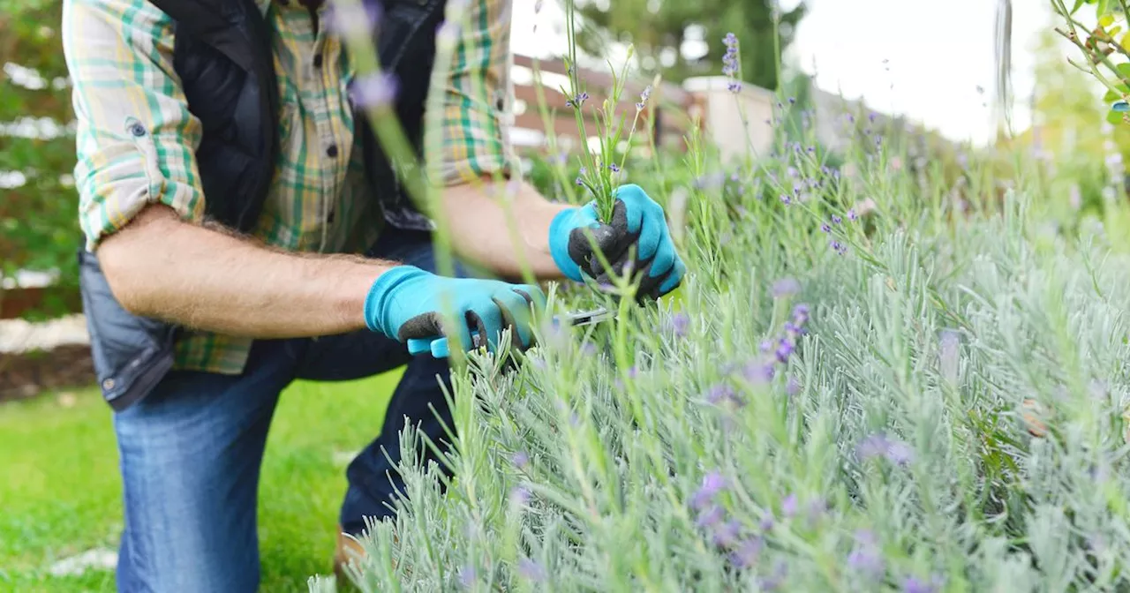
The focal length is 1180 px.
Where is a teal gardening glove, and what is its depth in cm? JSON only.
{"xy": [467, 297], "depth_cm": 112.7}
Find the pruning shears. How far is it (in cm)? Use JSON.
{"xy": [444, 350], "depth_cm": 110.2}
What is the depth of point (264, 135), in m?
1.560
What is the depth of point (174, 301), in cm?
135.4
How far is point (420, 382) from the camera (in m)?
1.589
